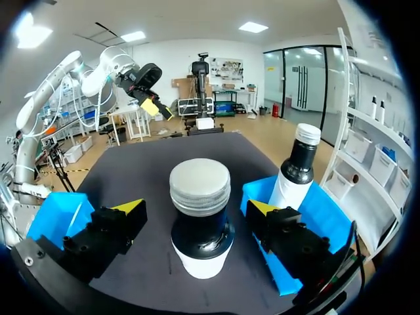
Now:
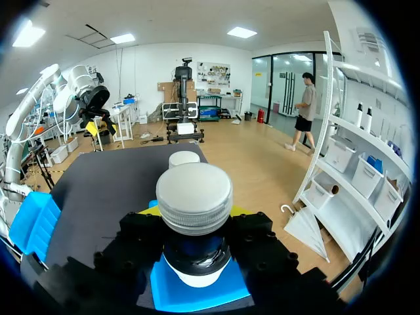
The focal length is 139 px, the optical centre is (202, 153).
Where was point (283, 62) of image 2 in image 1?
[294, 56]
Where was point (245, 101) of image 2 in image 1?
[259, 96]
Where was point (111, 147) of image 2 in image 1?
[128, 145]
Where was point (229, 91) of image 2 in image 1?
[243, 86]
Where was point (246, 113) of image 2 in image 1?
[261, 107]
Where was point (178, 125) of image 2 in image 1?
[197, 120]
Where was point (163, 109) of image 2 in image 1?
[179, 105]
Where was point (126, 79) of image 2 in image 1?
hidden
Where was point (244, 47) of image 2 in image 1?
[255, 42]
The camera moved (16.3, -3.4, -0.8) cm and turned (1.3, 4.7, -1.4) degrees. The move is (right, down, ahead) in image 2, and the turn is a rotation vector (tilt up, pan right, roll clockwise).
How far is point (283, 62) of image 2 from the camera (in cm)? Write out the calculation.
Same point in image 1: (294, 56)
Lens distortion: too large to triangulate
Depth ≈ 268.5 cm
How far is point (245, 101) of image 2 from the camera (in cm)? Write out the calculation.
Same point in image 1: (259, 96)
Lens distortion: too large to triangulate
Depth ≈ 447.8 cm
